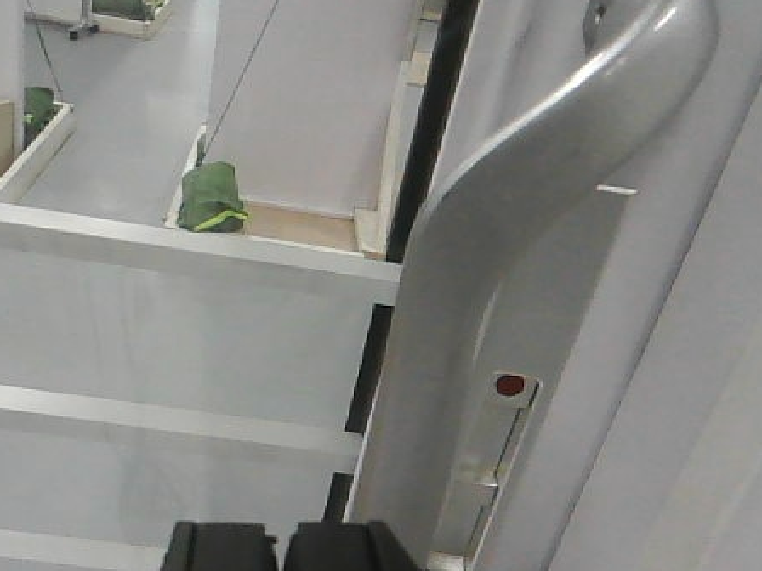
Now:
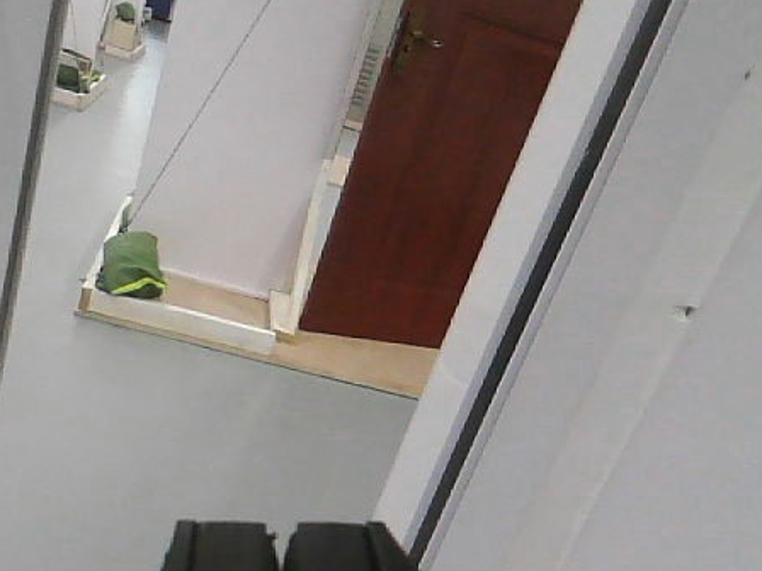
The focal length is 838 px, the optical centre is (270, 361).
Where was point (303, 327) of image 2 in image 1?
[392, 243]
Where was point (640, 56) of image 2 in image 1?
out of view
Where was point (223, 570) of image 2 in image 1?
on the gripper
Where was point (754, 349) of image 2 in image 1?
out of view
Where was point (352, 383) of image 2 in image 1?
hidden
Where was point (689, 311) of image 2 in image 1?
out of view
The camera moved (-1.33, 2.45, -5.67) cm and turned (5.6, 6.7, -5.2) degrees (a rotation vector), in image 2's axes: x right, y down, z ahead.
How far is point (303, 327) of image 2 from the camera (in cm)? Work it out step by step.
In image 1: (392, 243)
Lens distortion: small
Without the rotation = (392, 243) rotated by (-5.6, -6.7, 5.2) degrees = (299, 333)
Disparity in y = 333 - 327 = 6 px, too small to triangulate
Depth ≈ 296.7 cm
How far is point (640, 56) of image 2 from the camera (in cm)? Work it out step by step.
In image 1: out of view, so can't triangulate
Depth ≈ 28.1 cm
